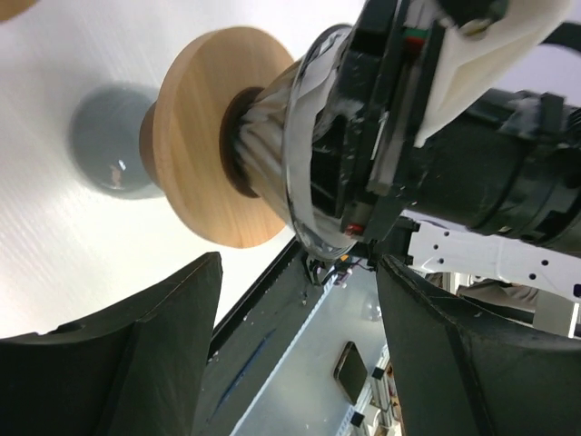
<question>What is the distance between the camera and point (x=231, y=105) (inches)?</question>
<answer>The camera is separated from point (x=231, y=105) by 6.9 in.</answer>
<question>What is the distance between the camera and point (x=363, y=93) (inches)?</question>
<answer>The camera is separated from point (x=363, y=93) by 4.2 in.</answer>
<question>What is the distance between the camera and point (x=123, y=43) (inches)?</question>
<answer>The camera is separated from point (x=123, y=43) by 10.5 in.</answer>
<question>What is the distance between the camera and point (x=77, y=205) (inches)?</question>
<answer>The camera is separated from point (x=77, y=205) by 10.2 in.</answer>
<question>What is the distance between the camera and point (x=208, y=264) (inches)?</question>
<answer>The camera is separated from point (x=208, y=264) by 5.1 in.</answer>
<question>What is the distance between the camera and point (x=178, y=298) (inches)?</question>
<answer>The camera is separated from point (x=178, y=298) by 3.9 in.</answer>
